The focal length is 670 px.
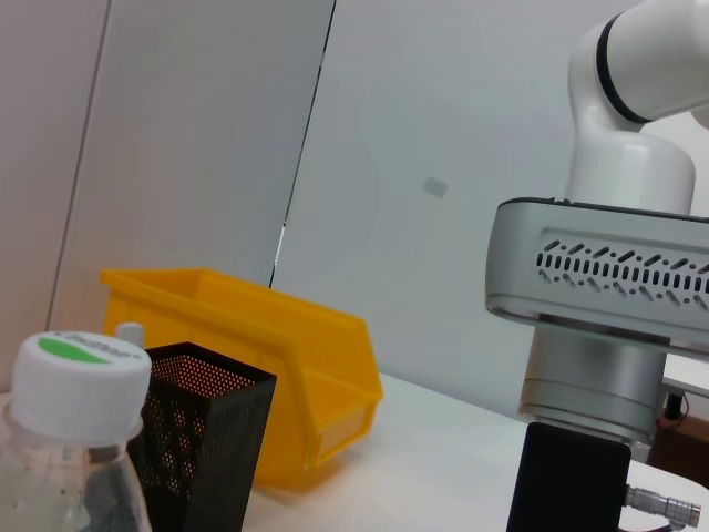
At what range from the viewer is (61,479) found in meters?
0.163

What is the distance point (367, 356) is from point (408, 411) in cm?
20.1

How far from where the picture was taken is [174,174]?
0.690m

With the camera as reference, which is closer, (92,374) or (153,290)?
(92,374)

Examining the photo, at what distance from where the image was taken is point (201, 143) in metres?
0.714

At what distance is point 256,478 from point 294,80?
52.8cm

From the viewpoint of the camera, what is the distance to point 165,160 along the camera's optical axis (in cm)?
67.0

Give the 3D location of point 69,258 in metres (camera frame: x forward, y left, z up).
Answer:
(0.591, 0.241, 0.009)

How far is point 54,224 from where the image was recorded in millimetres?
565

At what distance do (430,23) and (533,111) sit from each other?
0.564ft

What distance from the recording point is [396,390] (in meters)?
0.848

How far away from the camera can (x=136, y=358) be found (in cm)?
17.1

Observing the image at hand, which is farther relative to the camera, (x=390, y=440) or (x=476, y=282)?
(x=476, y=282)

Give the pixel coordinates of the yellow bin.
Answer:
[267, 367]

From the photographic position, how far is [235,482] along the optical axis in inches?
15.96

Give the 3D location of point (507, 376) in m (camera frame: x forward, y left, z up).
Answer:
(0.878, -0.208, -0.139)

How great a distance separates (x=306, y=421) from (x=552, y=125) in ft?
1.741

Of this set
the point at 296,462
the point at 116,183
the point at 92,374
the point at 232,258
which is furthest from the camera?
the point at 232,258
